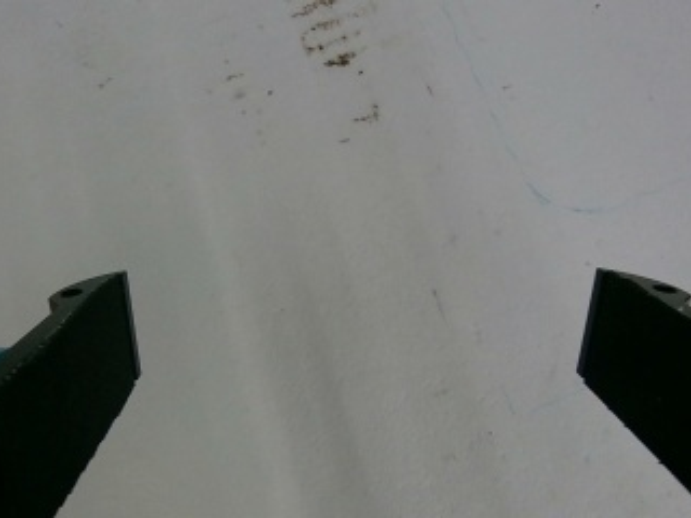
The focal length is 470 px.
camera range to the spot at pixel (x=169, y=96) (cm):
22.7
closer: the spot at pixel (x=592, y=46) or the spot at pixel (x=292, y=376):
spot at pixel (x=292, y=376)
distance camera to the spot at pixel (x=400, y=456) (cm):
20.9
